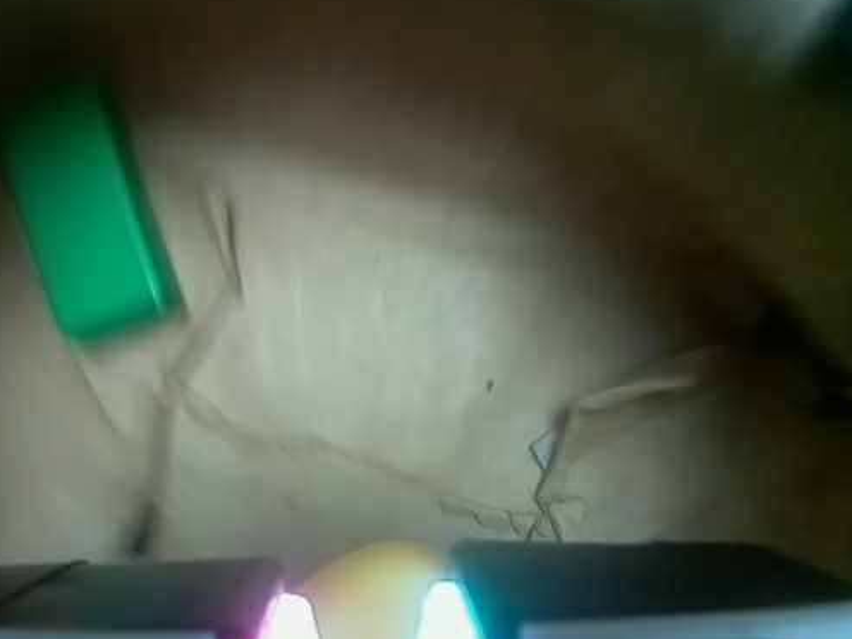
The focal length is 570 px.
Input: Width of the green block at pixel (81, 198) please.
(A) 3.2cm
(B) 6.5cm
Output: A
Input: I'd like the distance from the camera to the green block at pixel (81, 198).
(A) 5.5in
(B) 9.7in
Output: A
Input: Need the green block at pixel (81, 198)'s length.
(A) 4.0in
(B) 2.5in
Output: B
